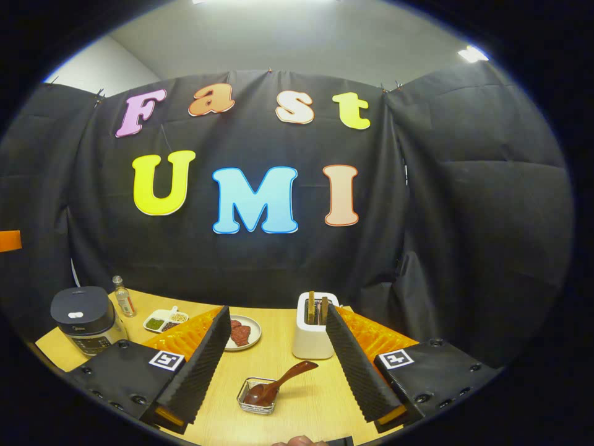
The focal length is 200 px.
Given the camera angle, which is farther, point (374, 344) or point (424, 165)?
point (424, 165)

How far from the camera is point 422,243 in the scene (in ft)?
2.556

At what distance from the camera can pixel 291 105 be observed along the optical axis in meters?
0.816

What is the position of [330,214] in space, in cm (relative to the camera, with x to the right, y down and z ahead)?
(14.8, -4.2, 87.3)

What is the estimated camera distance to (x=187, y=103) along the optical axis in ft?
2.244

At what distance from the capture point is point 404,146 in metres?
0.896

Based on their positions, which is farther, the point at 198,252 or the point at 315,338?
the point at 198,252

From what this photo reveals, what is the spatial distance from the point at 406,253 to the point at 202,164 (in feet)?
3.427

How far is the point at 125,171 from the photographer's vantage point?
641 mm

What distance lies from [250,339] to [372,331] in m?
0.570

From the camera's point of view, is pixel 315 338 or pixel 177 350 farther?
pixel 315 338

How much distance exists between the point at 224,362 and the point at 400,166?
1191mm

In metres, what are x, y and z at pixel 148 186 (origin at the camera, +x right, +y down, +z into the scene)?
(-0.639, -0.190, 0.670)

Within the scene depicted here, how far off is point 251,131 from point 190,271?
29.52 inches

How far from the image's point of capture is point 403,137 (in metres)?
0.897

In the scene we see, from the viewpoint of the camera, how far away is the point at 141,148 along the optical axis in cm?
65.1

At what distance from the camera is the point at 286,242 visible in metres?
0.834
